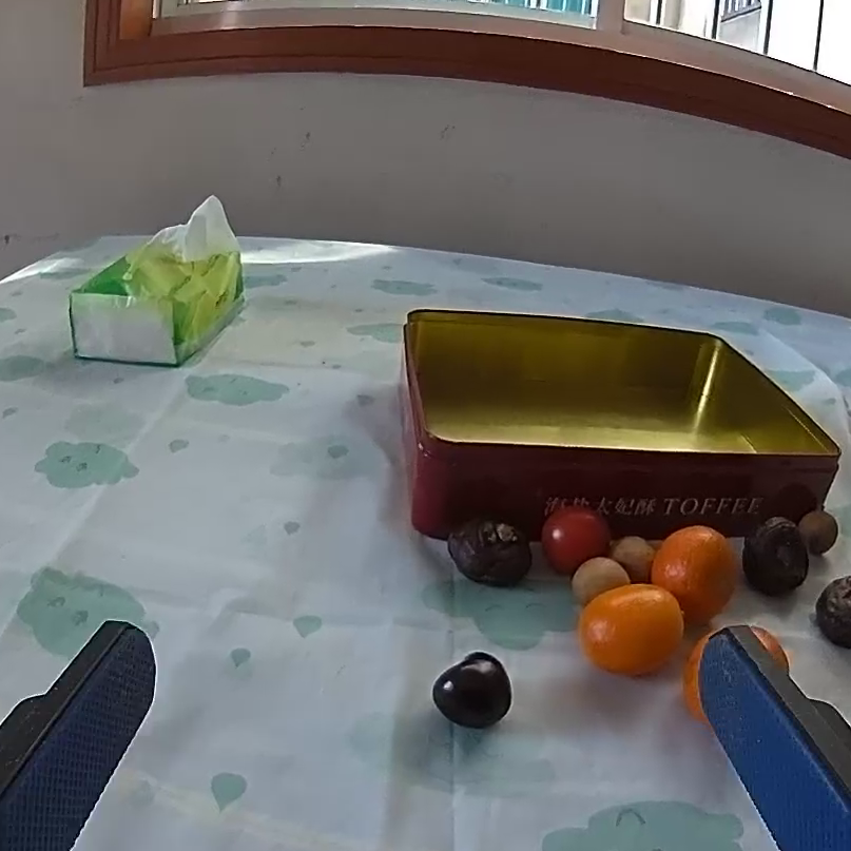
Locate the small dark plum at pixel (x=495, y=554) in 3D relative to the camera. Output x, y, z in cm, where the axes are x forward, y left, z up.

(26.9, -2.9, -4.8)

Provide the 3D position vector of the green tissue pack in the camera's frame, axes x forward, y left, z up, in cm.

(42.1, 18.1, 9.9)

